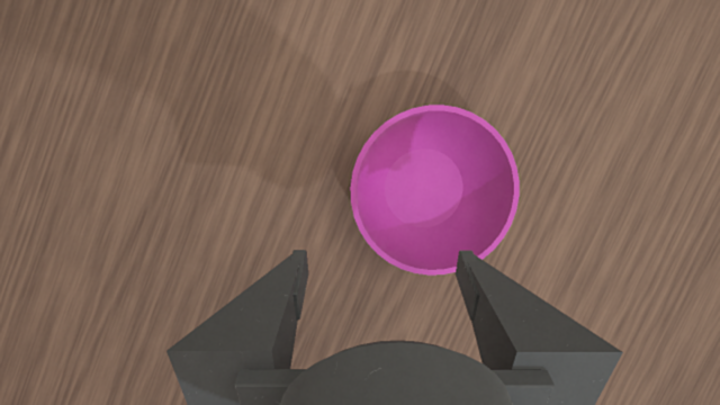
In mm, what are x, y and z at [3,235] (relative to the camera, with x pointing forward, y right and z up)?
(233, -226, -21)

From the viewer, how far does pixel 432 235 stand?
238 millimetres

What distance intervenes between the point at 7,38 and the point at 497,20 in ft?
0.987

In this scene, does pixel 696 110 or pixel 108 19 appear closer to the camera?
pixel 108 19

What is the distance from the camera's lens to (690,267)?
256mm

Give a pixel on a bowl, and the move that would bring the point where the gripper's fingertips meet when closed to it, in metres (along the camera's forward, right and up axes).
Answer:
[434, 188], offset (0.065, 0.038, 0.037)

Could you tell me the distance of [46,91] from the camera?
0.741 ft

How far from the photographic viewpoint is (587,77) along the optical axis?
0.785 ft

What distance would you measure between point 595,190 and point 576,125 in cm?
4.6

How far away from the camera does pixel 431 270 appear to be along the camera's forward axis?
21.2 cm

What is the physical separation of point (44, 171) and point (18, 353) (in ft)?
0.400

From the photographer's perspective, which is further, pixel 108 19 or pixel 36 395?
pixel 36 395

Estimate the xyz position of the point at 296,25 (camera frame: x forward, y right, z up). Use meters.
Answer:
(0.228, -0.039, 0.110)

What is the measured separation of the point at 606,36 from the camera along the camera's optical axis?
0.237m

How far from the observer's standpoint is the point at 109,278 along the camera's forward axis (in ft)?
0.784

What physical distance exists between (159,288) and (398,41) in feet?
0.730

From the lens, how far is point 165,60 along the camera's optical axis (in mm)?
227
